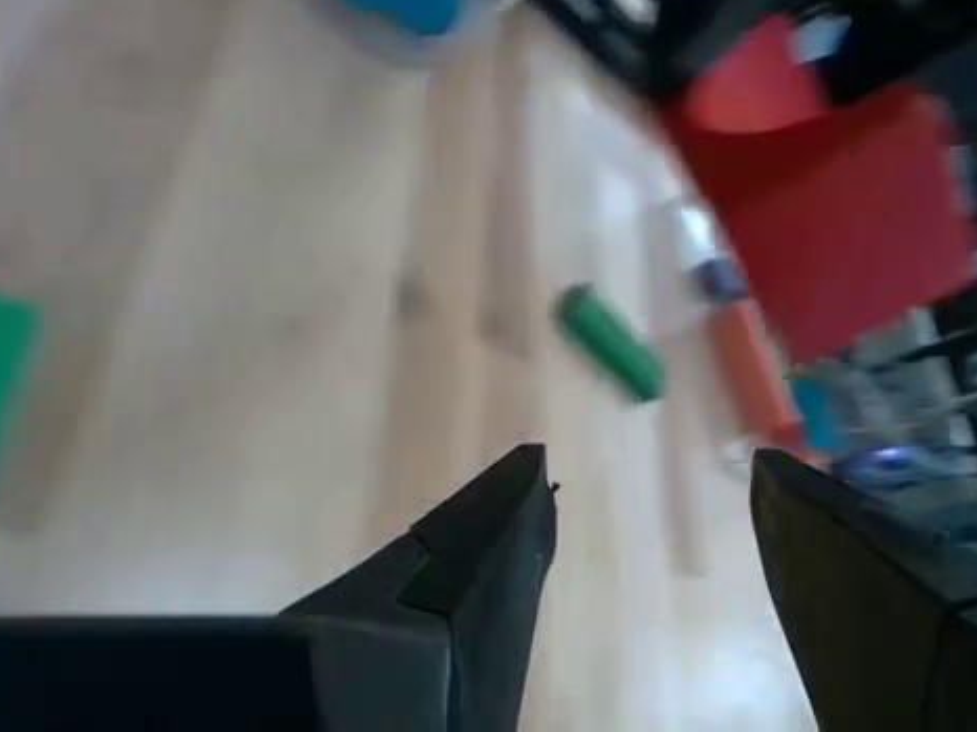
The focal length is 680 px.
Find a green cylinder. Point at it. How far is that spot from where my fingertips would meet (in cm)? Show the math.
Where the fingertips would meet: pixel (657, 474), depth ≈ 10.9 cm
Green cylinder: pixel (596, 330), depth ≈ 35.8 cm
Forward = object depth - fingertip depth = 35.8 - 10.9 = 24.9 cm
Right of the fingertips ≈ -0.8 cm
Down from the fingertips ≈ -3.3 cm
Straight-line distance = sqrt(forward^2 + right^2 + down^2) = sqrt(24.9^2 + (-0.8)^2 + (-3.3)^2) = 25.1 cm
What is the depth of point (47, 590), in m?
0.159
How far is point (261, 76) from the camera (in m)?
0.266
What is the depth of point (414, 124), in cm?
32.6
